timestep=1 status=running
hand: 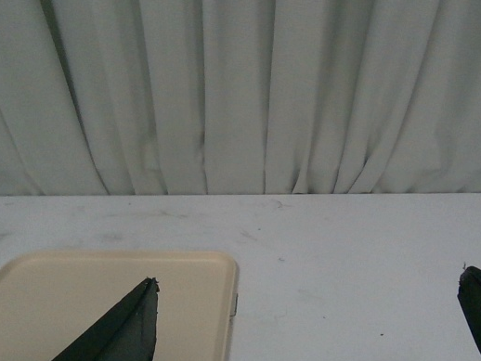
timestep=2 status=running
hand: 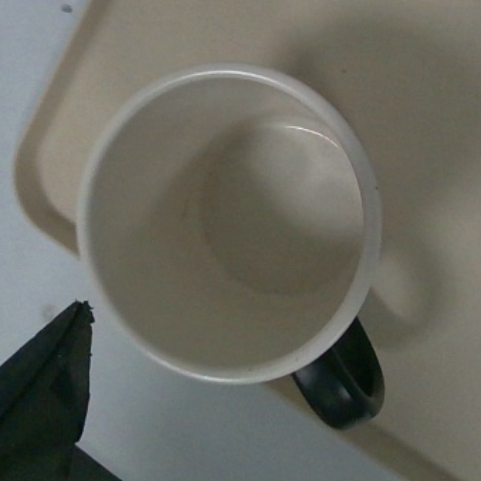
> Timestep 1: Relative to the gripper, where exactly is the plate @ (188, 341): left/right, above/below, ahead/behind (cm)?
left: 8.8 cm; down: 25.7 cm; forward: 18.4 cm
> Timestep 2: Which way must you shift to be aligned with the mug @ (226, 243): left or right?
left
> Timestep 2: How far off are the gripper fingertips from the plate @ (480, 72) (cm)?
16.9 cm
